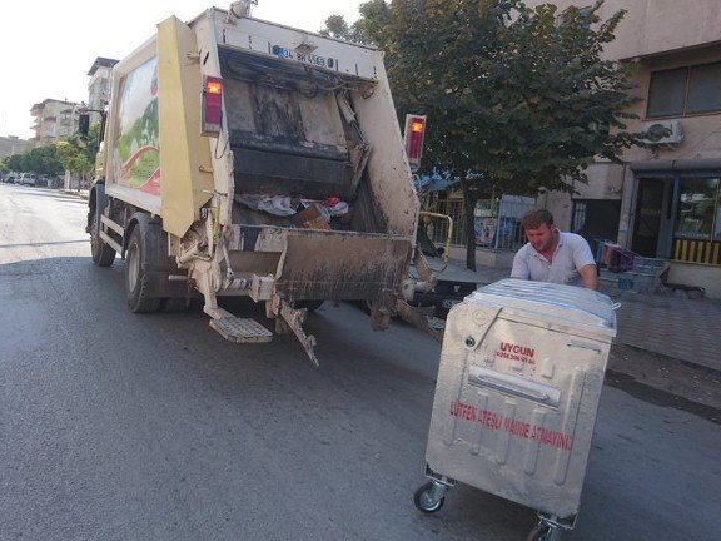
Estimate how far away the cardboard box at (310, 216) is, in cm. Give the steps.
Opposite edges: (294, 219), (329, 219)
True span ≈ 34.5 cm
Apparent span = 329 − 294 = 35 px
Focal length ≈ 600 px
Depth = focal length × true span ÷ apparent span = 600 × 34.5 ÷ 35 = 591.4 cm
